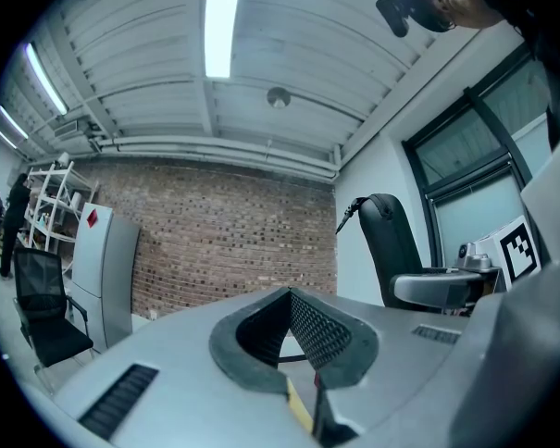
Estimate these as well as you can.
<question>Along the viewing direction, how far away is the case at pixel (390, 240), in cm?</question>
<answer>12.7 cm</answer>
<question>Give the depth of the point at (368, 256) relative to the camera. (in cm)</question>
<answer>129.1 cm</answer>
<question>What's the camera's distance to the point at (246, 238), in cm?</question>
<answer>164.4 cm</answer>
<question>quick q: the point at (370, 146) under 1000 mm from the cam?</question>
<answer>No</answer>
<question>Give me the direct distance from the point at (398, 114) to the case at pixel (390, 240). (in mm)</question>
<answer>1731 mm</answer>
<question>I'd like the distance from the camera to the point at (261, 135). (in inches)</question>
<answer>67.5 in</answer>
